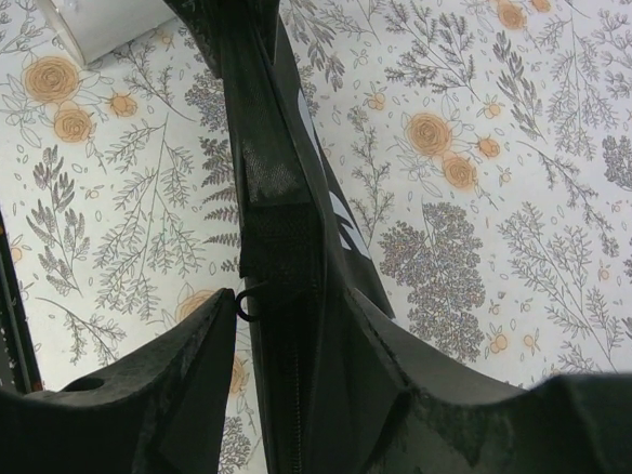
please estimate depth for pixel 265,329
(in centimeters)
14.5 centimeters.
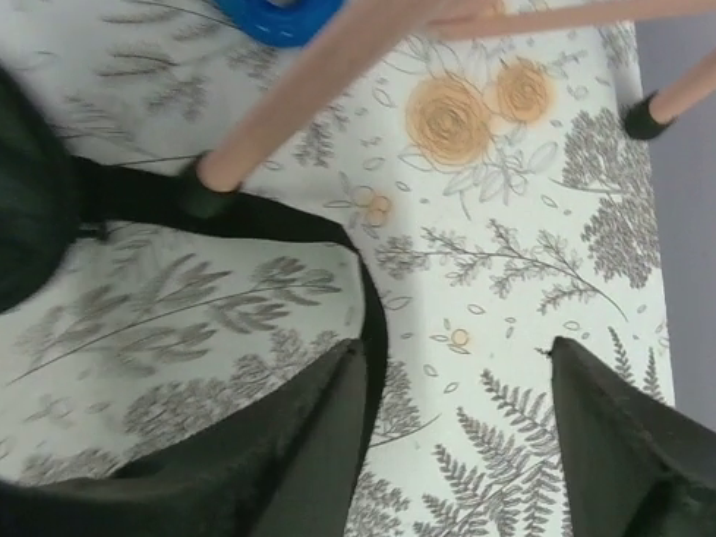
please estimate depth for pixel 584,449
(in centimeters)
10.0 centimeters.
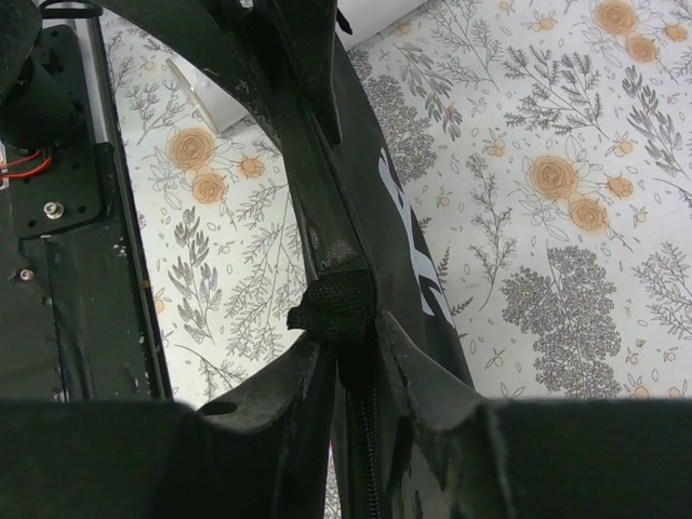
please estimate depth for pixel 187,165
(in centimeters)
39.4 centimeters.
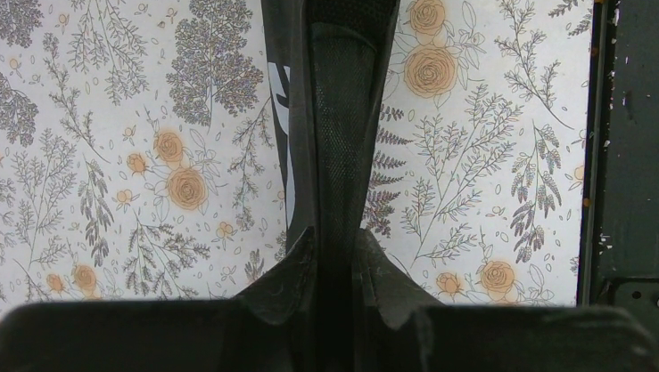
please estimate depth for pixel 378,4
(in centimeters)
10.3 centimeters.
